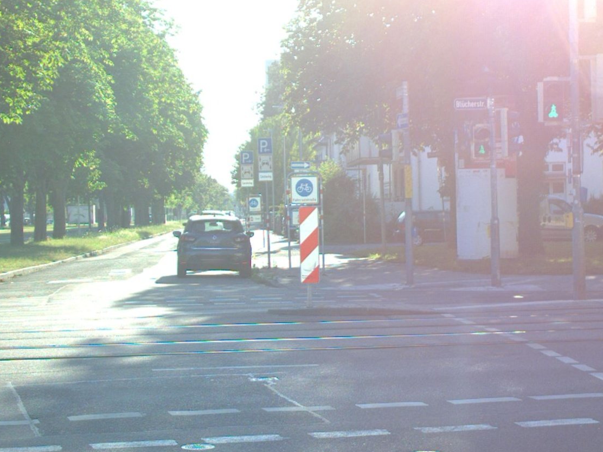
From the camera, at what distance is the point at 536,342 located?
1841 cm

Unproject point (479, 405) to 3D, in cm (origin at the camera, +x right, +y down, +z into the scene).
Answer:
(130, 131, 1363)

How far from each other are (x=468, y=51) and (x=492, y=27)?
82 centimetres

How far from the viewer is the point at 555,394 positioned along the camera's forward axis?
46.7 feet

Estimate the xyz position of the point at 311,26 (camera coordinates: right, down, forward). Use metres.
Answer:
(0.30, -5.83, 54.75)

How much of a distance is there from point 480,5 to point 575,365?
72.2 ft

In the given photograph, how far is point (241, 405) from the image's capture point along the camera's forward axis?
1373 centimetres

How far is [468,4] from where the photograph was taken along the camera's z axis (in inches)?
1451

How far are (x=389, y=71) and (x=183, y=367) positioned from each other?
29.3m

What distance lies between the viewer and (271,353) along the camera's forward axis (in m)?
17.8

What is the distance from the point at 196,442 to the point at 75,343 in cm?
799

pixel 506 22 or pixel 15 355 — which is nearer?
pixel 15 355

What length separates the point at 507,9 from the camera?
110 feet

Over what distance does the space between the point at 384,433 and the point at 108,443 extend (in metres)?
1.79

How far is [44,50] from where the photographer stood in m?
53.8

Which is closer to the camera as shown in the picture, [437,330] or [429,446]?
[429,446]

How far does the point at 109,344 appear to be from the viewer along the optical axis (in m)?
19.6

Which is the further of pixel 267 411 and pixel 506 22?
pixel 506 22

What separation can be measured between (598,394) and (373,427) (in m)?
2.35

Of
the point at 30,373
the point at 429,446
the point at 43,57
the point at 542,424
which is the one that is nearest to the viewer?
the point at 429,446

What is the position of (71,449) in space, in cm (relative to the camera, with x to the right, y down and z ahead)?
(-144, 139, 1163)

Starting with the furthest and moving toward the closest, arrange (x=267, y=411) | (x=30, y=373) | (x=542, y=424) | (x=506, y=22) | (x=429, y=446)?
(x=506, y=22)
(x=30, y=373)
(x=267, y=411)
(x=542, y=424)
(x=429, y=446)

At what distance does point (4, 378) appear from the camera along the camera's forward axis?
15.9m
